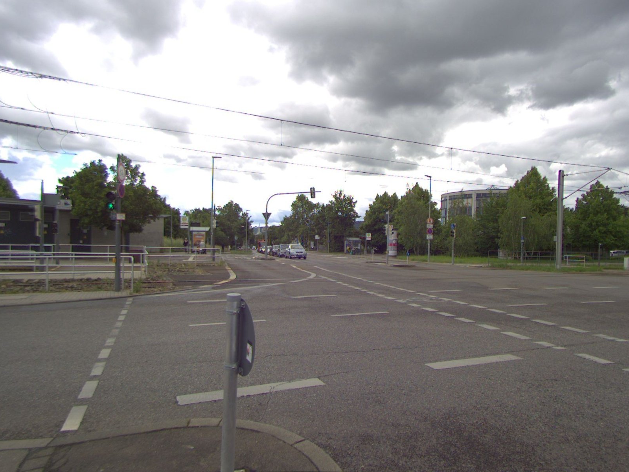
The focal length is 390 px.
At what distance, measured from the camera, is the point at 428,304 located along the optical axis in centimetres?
1004

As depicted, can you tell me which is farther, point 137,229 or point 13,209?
point 137,229

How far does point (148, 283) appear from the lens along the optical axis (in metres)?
13.6

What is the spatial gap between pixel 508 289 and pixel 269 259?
711 inches

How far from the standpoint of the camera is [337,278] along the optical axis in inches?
666

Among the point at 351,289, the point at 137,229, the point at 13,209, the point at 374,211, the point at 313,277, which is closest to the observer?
the point at 351,289

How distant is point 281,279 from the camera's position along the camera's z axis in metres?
15.8

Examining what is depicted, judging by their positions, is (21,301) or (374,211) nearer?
(21,301)

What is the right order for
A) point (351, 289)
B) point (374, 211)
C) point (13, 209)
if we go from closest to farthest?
point (351, 289) → point (13, 209) → point (374, 211)

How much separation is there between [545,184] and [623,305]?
5349 centimetres

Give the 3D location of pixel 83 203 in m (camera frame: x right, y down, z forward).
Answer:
(-15.88, -2.17, 26.28)

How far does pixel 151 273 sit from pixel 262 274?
4672 millimetres

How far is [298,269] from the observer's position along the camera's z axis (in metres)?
21.7

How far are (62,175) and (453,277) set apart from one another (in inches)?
1900

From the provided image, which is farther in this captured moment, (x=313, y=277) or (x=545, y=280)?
(x=545, y=280)

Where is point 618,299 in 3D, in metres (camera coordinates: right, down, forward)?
(9.32, 1.86, 12.03)

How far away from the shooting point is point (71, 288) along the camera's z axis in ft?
37.8

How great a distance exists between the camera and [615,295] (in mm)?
12724

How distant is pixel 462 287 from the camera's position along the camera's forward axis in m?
14.5

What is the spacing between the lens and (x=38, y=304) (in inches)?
342

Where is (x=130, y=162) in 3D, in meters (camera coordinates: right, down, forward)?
(-14.01, -5.36, 29.17)

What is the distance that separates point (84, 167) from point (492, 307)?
2766cm

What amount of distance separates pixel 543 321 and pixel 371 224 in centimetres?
6743
